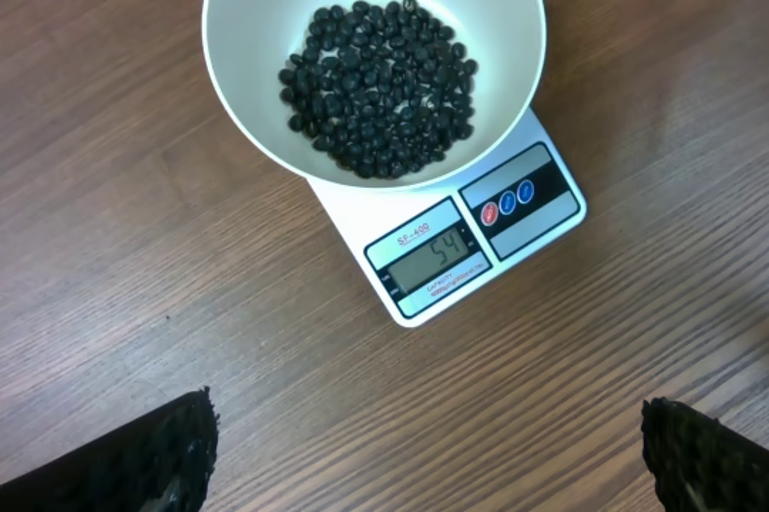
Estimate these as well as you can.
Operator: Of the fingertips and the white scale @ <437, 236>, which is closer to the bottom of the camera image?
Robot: the fingertips
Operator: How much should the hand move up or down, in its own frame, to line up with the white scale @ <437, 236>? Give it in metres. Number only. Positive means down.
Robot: 0.050
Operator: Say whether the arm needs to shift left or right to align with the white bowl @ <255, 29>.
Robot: left
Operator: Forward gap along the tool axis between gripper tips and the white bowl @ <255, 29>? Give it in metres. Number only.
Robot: 0.213
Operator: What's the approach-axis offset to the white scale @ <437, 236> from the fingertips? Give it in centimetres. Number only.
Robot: 20.8
